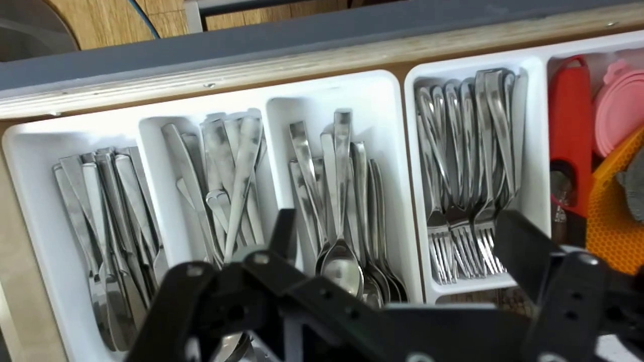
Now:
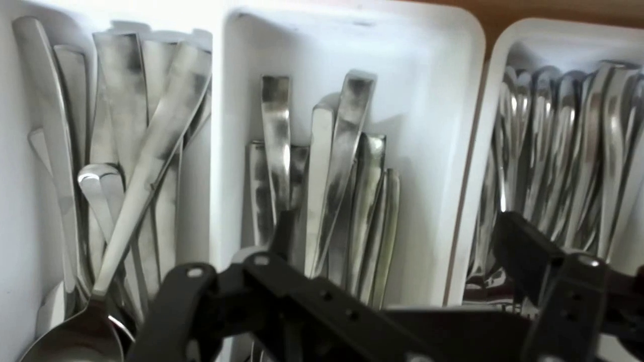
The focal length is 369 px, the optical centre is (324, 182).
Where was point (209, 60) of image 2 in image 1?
[259, 123]
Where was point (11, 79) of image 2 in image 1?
[165, 156]
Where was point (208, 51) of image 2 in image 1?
[258, 118]
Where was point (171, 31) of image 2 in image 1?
[236, 112]
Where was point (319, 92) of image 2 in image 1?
[322, 125]
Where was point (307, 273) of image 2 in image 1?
[336, 229]
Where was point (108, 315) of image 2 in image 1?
hidden
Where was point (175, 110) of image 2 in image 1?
[246, 155]
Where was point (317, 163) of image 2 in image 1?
[329, 165]
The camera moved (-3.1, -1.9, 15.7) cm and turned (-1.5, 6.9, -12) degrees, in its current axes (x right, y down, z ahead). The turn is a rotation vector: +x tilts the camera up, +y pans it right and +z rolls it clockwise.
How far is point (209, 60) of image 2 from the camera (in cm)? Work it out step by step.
Match in image 1: (259, 123)
Lens distortion: small
Corrected for the turn = (259, 123) rotated by (1.5, -6.9, 12) degrees = (227, 94)
Parallax in y = 94 − 60 = 34 px
Pixels from centre = 94 − 182 = -88 px
Depth = (focal length × move down − pixels from centre × move ahead) / parallax = (369 × (-1.9) − (-88) × 15.7) / 34 = (-701.1 − (-1381.6)) / 34 = 680.5 / 34 = 20.0 cm
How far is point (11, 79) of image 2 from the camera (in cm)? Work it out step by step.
Match in image 1: (165, 156)
Lens distortion: small
Corrected for the turn = (165, 156) rotated by (1.5, -6.9, 12) degrees = (120, 105)
Parallax in x = 120 − 11 = 109 px
Pixels from centre = 120 − 324 = -204 px
Depth = (focal length × move right − pixels from centre × move ahead) / parallax = (369 × (-3.1) − (-204) × 15.7) / 109 = (-1143.9 − (-3202.8)) / 109 = 2058.9 / 109 = 18.9 cm
